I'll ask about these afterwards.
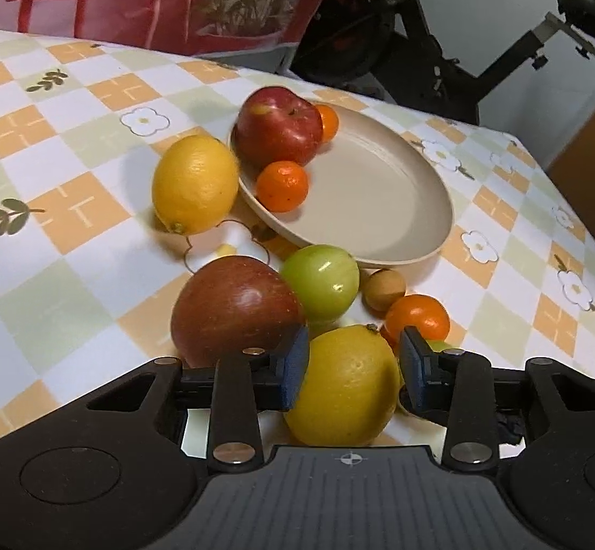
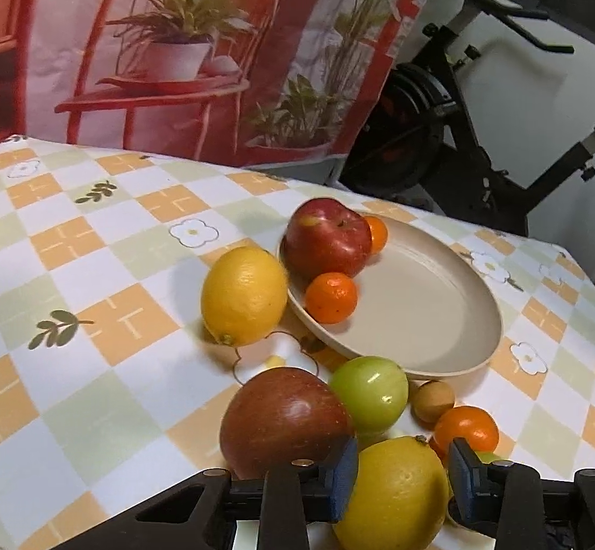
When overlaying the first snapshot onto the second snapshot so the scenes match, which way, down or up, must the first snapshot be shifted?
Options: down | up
down
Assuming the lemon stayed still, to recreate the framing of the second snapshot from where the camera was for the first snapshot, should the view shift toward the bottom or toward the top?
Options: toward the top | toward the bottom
toward the top
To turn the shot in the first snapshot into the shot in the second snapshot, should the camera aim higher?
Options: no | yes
yes
